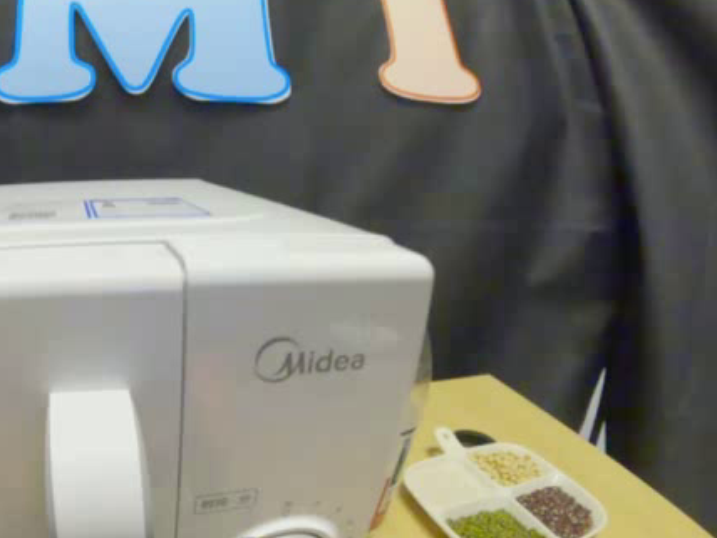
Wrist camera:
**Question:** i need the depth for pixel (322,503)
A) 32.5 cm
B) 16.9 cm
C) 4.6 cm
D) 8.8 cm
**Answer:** B

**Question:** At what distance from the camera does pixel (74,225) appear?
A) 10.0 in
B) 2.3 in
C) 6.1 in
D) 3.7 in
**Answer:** C

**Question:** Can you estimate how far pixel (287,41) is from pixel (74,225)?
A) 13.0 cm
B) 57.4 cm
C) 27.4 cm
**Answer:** B

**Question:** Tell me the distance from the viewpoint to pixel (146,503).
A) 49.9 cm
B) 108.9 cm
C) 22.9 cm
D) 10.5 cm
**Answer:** D

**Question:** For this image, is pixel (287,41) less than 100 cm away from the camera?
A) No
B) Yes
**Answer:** B

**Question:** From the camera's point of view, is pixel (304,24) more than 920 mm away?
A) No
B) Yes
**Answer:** A

